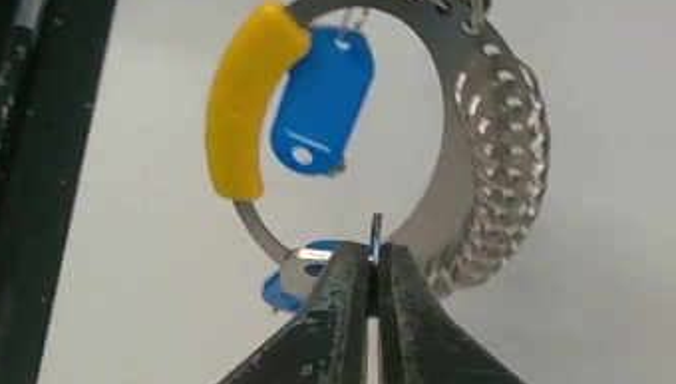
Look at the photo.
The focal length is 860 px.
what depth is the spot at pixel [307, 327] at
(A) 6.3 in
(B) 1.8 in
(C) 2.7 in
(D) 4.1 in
D
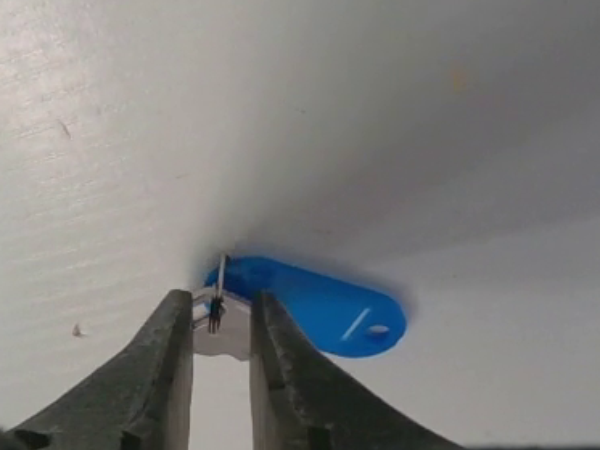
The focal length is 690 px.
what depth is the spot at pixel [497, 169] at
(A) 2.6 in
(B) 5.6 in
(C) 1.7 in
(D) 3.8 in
B
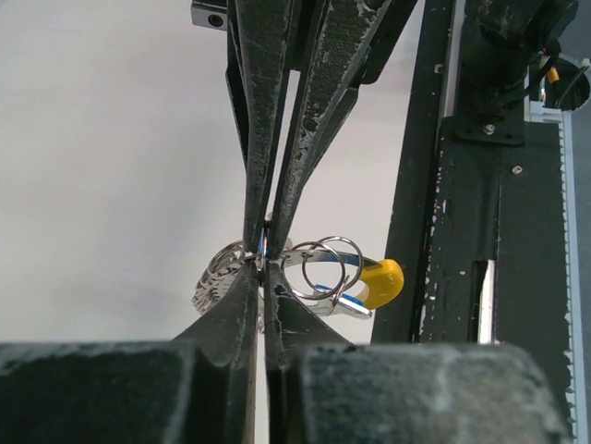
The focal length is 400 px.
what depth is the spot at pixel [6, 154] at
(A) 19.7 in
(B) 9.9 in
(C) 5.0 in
A
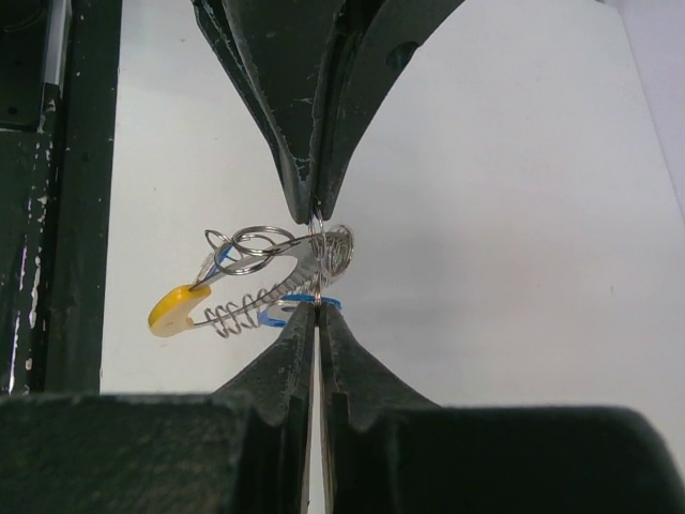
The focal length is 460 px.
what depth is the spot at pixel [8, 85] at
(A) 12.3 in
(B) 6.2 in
A
